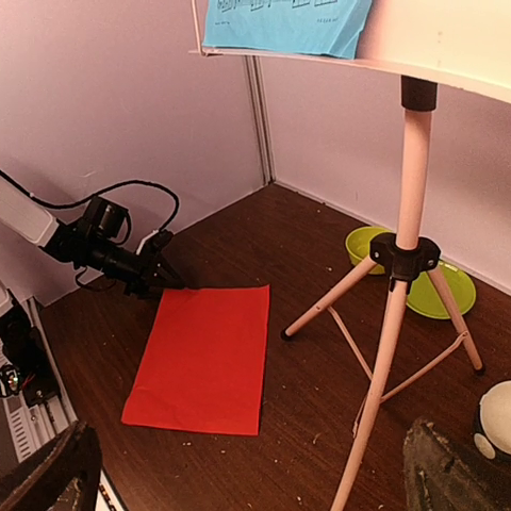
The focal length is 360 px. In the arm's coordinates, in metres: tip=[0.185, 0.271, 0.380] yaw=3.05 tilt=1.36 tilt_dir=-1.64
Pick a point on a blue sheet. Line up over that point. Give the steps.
Blue sheet: pixel (309, 27)
Going straight down, the gripper lands: below the image
Gap right in the image ≈ 0.051 m
Gap up in the image ≈ 0.184 m
Image right, in the arm's axes = (cos(yaw), sin(yaw)) = (cos(3.05), sin(3.05)) = (-0.996, 0.091)
Image up, in the arm's axes = (-sin(yaw), cos(yaw)) = (-0.091, -0.996)
Move = gap right × image right + gap up × image up = 0.051 × (-0.996, 0.091) + 0.184 × (-0.091, -0.996) = (-0.068, -0.179) m
Goal = tip + move = (0.185, 0.271) + (-0.068, -0.179) = (0.117, 0.092) m
Length of the move = √((-0.068)² + (-0.179)²) = 0.191 m
Lined up before moving (within 0.02 m)? 0.191 ≥ 0.02, so no
